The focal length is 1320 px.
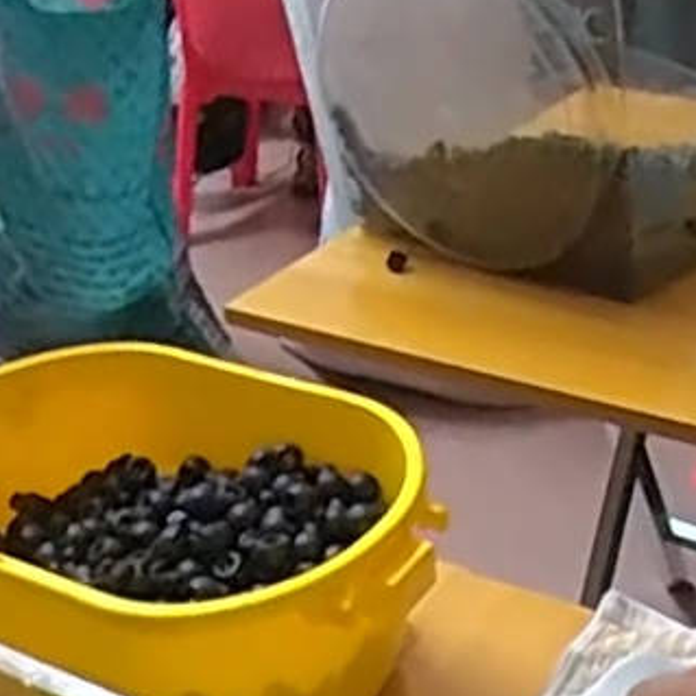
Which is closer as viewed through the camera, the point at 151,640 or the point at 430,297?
the point at 151,640

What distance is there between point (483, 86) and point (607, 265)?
45.5 centimetres

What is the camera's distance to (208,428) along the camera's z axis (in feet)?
2.17

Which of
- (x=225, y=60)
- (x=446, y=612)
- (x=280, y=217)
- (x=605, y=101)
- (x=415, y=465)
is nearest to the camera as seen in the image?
(x=415, y=465)

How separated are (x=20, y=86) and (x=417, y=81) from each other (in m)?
0.48

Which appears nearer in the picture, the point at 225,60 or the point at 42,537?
the point at 42,537

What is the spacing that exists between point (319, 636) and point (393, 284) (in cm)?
49.5

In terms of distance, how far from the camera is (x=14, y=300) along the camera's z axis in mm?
1721

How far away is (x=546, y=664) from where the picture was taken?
1.979ft

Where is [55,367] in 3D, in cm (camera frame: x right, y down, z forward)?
(-13.8, 0.9, 63.7)

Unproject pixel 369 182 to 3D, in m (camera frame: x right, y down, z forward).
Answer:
(0.016, -0.124, 0.985)

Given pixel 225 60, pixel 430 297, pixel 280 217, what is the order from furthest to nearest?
pixel 280 217 > pixel 225 60 > pixel 430 297

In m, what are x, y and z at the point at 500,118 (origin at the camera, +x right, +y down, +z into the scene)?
(0.155, -0.233, 1.333)

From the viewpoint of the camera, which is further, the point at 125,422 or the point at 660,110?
the point at 660,110

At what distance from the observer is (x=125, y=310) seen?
5.552 ft

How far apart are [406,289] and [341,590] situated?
49.7 cm

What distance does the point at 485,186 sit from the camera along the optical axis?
90.5 cm

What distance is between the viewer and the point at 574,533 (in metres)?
1.63

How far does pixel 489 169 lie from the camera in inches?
35.13

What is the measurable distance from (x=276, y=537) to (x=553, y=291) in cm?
42.4

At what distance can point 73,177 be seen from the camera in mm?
1586

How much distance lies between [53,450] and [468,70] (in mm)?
762

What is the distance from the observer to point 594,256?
0.90m
